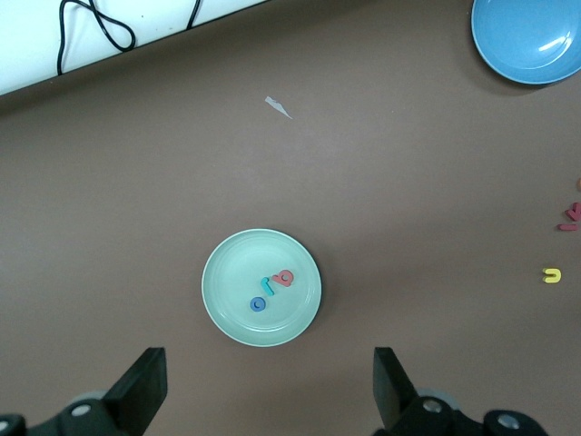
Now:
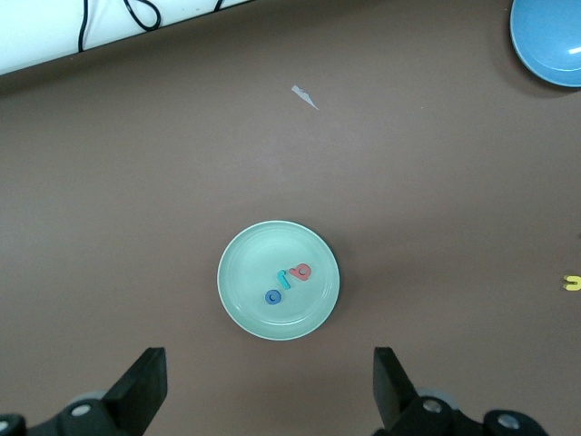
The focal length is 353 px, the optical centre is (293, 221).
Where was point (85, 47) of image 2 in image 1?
[64, 70]
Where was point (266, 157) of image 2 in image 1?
[244, 167]
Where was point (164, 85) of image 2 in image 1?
[142, 103]
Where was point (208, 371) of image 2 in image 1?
[198, 381]
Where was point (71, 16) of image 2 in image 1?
[49, 42]
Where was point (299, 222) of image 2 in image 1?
[279, 229]
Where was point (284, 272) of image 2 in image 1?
[267, 279]
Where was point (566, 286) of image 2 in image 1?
[545, 279]
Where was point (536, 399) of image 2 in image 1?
[524, 393]
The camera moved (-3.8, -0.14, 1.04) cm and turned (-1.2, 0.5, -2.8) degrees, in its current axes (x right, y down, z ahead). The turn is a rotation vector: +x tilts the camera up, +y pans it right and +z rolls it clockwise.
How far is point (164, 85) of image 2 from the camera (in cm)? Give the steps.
In image 1: (142, 103)
Lens distortion: small
With the camera's turn undone = (142, 103) rotated by (1.2, -0.5, 2.8) degrees = (143, 87)
Disparity in x = 143 - 164 = -21 px
Pixels from centre = 143 - 293 = -150 px
Depth = (focal length * move right - pixels from centre * move ahead) / disparity = (353 * (-3.8) - (-150) * 1.04) / (-21) = (-1341.4 - (-156)) / (-21) = -1185.4 / (-21) = 56.4 cm
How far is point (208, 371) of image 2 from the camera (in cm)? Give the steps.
In image 1: (198, 381)
Lens distortion: small
With the camera's turn undone = (198, 381) rotated by (1.2, -0.5, 2.8) degrees = (188, 368)
Disparity in x = 188 - 208 = -20 px
Pixels from centre = 188 - 293 = -105 px
Depth = (focal length * move right - pixels from centre * move ahead) / disparity = (353 * (-3.8) - (-105) * 1.04) / (-20) = (-1341.4 - (-109.2)) / (-20) = -1232.2 / (-20) = 61.6 cm
